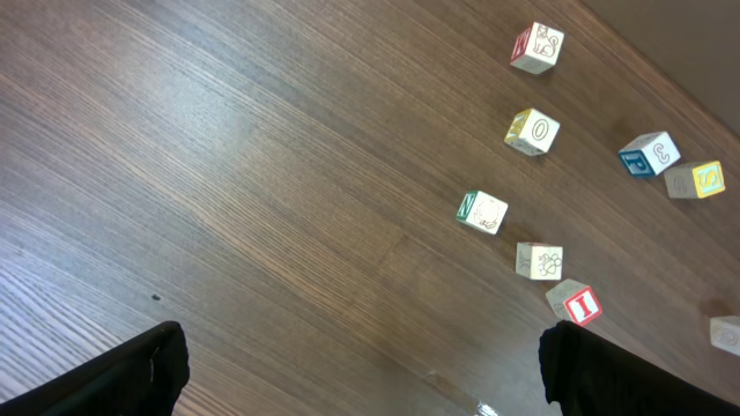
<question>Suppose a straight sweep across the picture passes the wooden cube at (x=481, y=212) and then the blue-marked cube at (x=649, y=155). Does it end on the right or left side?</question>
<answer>right</answer>
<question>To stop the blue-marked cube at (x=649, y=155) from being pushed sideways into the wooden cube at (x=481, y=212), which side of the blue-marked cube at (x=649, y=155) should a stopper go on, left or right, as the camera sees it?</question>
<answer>left</answer>
